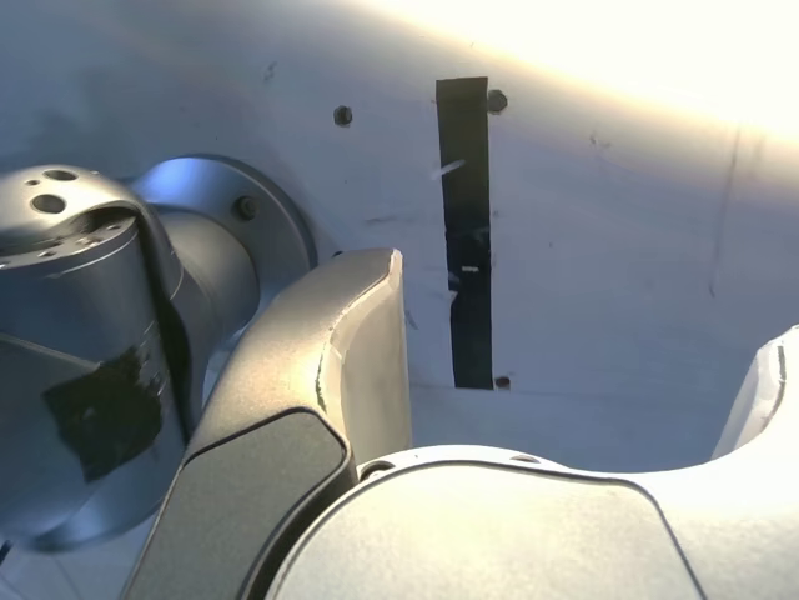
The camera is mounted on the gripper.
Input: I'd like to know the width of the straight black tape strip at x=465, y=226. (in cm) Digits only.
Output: 2.0
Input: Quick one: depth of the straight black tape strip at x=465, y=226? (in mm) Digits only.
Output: 221
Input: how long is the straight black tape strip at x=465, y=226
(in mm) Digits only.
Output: 150
